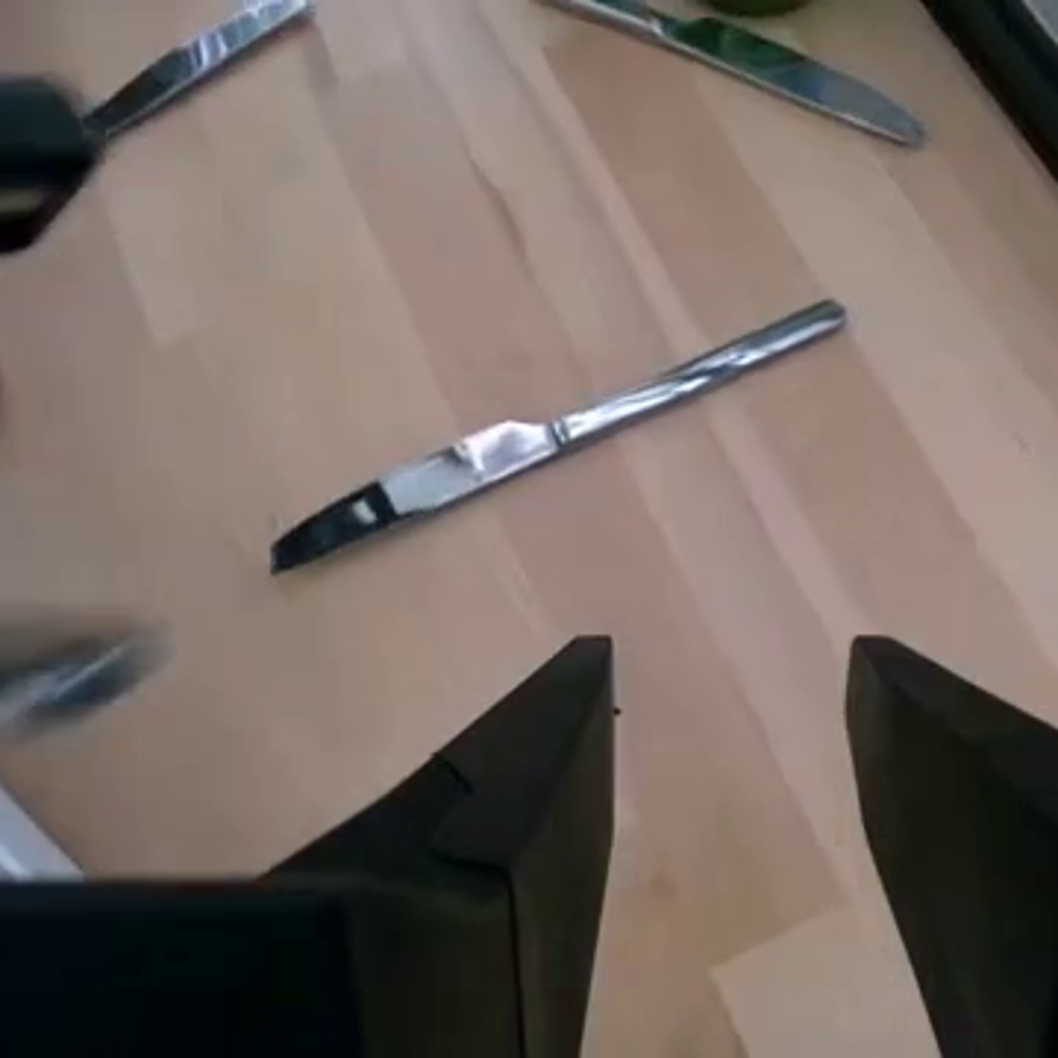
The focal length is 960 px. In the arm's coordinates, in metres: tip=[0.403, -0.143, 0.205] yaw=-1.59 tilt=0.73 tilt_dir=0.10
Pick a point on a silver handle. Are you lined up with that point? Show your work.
Silver handle: at (818, 321)
Where the gripper would land if lowered straight down: (748, 822)
Offset right in the picture ≈ 0.031 m
Offset up in the picture ≈ 0.176 m
Picture right, in the arm's axes = (cos(yaw), sin(yaw)) = (cos(-1.59), sin(-1.59)) = (-0.019, -1.000)
Picture up, in the arm's axes = (-sin(yaw), cos(yaw)) = (1.000, -0.019)
Move = offset right * picture right + offset up * picture up = 0.031 * (-0.019, -1.000) + 0.176 * (1.000, -0.019) = (0.175, -0.034) m
Target = tip + move = (0.403, -0.143) + (0.175, -0.034) = (0.578, -0.177) m
Length of the move = sqrt(0.175^2 + (-0.034)^2) = 0.178 m
Lined up (within 0.02 m)? 0.178 >= 0.02, so no
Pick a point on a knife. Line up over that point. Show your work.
Knife: at (506, 451)
Where the gripper would land if lowered straight down: (748, 822)
Offset right in the picture ≈ -0.082 m
Offset up in the picture ≈ 0.127 m
Picture right, in the arm's axes = (cos(yaw), sin(yaw)) = (cos(-1.59), sin(-1.59)) = (-0.019, -1.000)
Picture up, in the arm's axes = (-sin(yaw), cos(yaw)) = (1.000, -0.019)
Move = offset right * picture right + offset up * picture up = -0.082 * (-0.019, -1.000) + 0.127 * (1.000, -0.019) = (0.129, 0.080) m
Target = tip + move = (0.403, -0.143) + (0.129, 0.080) = (0.532, -0.063) m
Length of the move = sqrt(0.129^2 + 0.080^2) = 0.152 m
Lined up already (within 0.02 m)? 0.152 >= 0.02, so no
